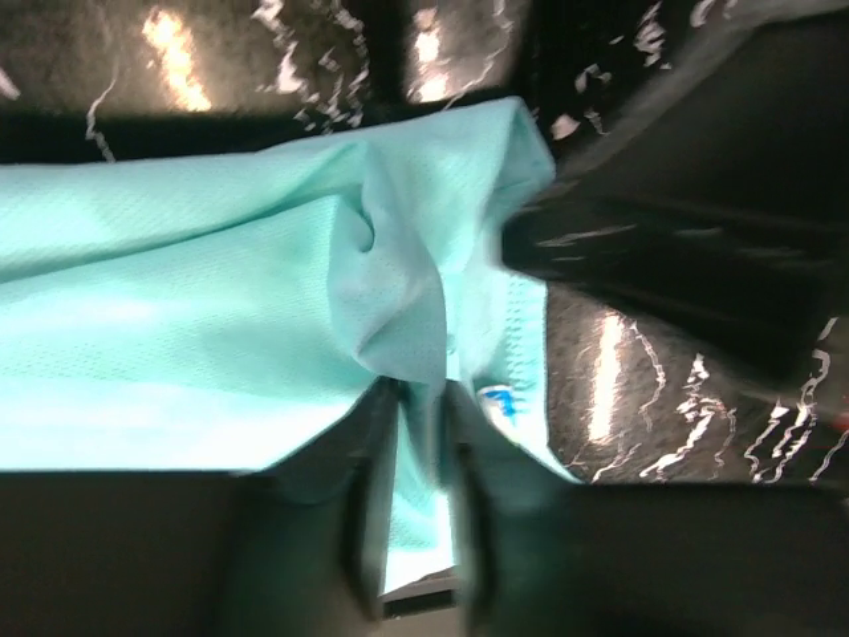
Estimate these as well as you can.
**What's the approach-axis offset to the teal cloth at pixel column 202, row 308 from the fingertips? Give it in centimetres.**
1.0

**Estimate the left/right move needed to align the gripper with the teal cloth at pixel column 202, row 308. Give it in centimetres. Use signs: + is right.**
-5.8

